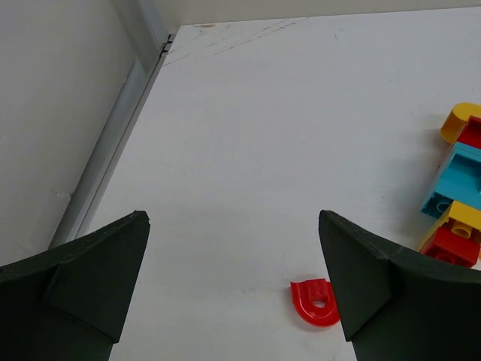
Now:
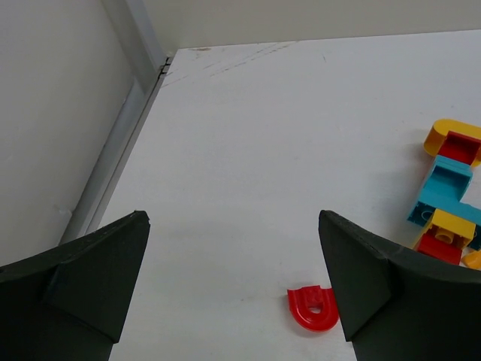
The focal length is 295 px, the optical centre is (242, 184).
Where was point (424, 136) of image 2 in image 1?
[441, 121]
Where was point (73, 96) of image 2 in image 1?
[70, 75]
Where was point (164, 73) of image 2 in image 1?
[166, 51]
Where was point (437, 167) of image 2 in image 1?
[456, 155]
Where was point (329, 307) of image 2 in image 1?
[334, 302]
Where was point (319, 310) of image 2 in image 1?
[323, 305]
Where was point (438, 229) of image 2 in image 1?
[455, 223]
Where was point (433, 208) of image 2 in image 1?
[450, 200]
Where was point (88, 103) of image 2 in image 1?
[86, 82]
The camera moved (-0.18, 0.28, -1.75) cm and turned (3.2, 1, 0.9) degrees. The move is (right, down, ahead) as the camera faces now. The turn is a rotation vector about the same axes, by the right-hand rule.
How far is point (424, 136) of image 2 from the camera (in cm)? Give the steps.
Same point in image 1: (441, 121)
Lens distortion: small
Corrected for the turn = (441, 121) rotated by (-3.2, -1, -0.9) degrees = (431, 136)
Shift in x = 431 - 424 = 7 px, too small to triangulate
Depth by eye: about 38.4 cm
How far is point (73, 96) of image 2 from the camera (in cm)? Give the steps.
Same point in image 1: (70, 75)
Lens distortion: small
Corrected for the turn = (70, 75) rotated by (-3.2, -1, -0.9) degrees = (65, 95)
Shift in x = 65 - 73 = -8 px, too small to triangulate
Depth by eye: about 45.7 cm
